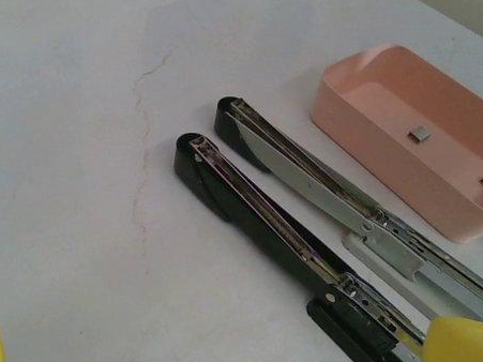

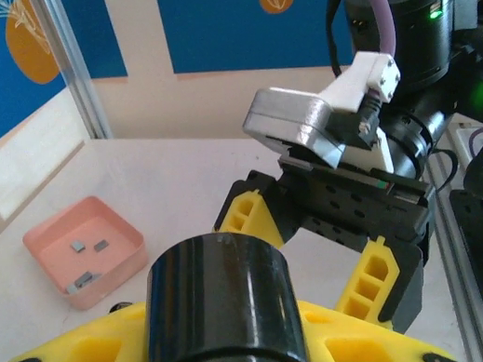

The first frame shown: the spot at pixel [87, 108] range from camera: 32.1 cm
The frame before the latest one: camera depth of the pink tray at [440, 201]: 31.9 cm
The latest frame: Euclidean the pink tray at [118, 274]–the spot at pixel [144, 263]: 4.5 cm
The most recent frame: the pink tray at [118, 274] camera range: 48.8 cm
